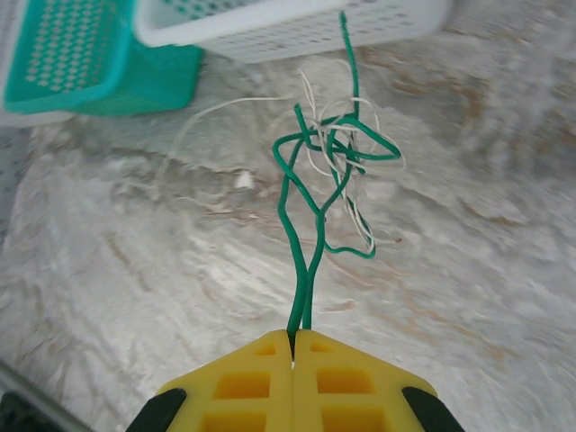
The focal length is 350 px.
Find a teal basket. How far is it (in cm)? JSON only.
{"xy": [81, 62], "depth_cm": 48.2}
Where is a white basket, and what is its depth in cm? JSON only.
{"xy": [379, 20], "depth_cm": 23.2}
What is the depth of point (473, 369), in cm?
21.1
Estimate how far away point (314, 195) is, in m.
0.292
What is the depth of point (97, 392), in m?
0.398
